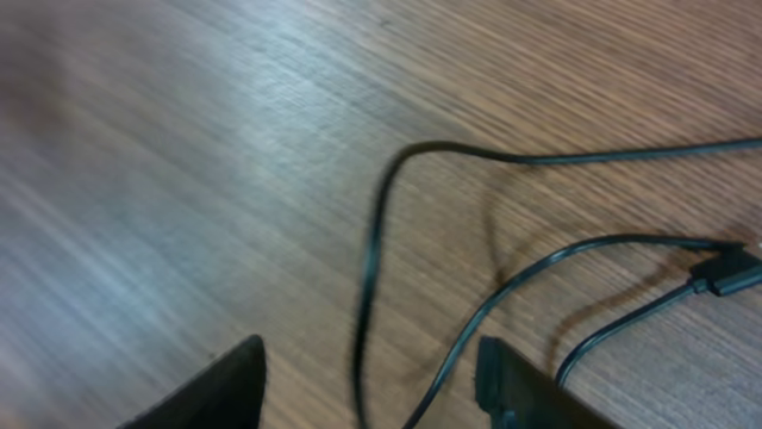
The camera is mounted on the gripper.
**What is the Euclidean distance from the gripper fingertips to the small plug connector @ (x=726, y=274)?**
About 131 millimeters

